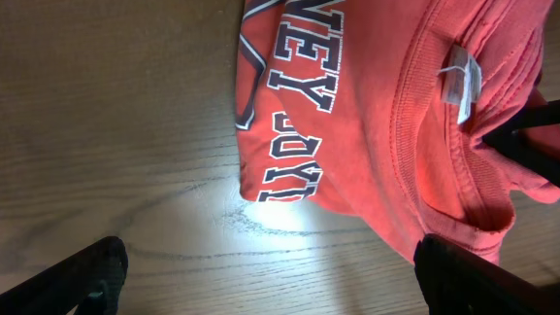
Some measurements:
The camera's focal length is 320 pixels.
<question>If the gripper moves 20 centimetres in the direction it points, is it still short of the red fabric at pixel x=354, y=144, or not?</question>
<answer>no</answer>
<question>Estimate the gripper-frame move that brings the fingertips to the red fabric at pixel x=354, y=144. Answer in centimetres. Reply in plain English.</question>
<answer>In the gripper's own frame, the offset from the fingertips to the red fabric at pixel x=354, y=144 is 5.5 centimetres to the right, 2.2 centimetres down and 11.6 centimetres forward.</answer>
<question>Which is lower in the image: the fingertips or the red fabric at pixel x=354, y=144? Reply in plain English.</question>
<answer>The fingertips are lower in the image.</answer>
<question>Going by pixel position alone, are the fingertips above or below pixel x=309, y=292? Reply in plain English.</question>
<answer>In the 2D image, the fingertips are above pixel x=309, y=292.</answer>
